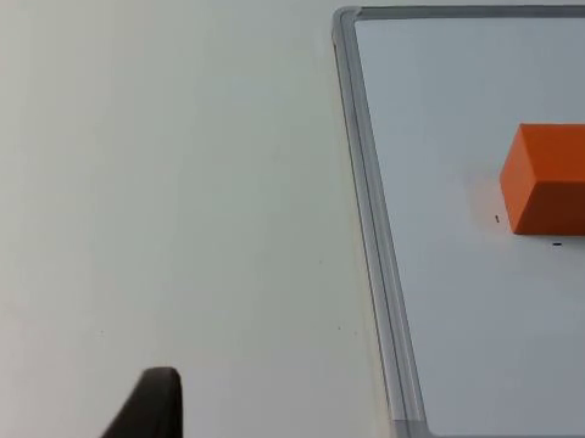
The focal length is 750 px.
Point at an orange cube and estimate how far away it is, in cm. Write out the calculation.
Location: (553, 179)
Edge pixels: (550, 123), (550, 235)
Span in the image = 235 - 123 = 112 px
Actual span ~ 7.0 cm
Distance from the camera = focal length * actual span / span in the image = 750 * 7.0 / 112 = 46.9 cm
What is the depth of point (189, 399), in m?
0.41
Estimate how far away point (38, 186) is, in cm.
51.9
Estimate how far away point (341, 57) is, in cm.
60.2
